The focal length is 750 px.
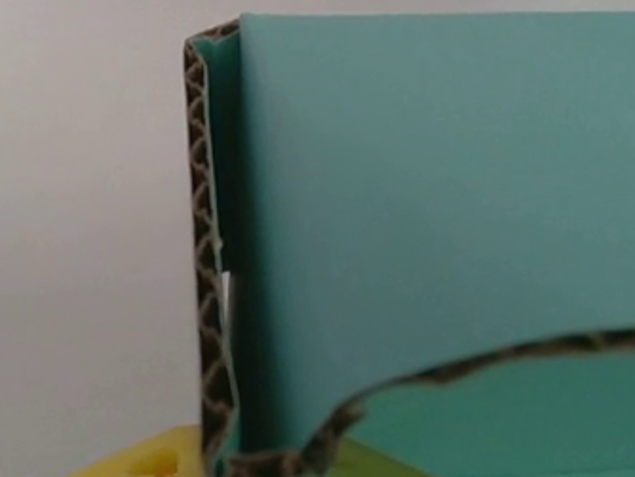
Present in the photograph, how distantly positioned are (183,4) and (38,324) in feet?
0.373

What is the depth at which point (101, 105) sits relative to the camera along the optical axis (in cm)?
18.8

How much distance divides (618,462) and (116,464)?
0.096m

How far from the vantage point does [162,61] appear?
7.97 inches

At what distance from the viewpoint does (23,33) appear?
19.9cm

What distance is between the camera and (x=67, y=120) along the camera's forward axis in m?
0.184

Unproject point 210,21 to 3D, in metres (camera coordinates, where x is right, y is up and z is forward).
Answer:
(-0.032, 0.064, 0.216)

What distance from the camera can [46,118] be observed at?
18.2cm

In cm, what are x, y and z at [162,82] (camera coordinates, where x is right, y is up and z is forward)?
(-4.2, 4.2, 19.8)

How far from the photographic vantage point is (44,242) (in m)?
0.161

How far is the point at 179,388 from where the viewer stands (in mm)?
148

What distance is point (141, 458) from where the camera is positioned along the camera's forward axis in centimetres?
8.2
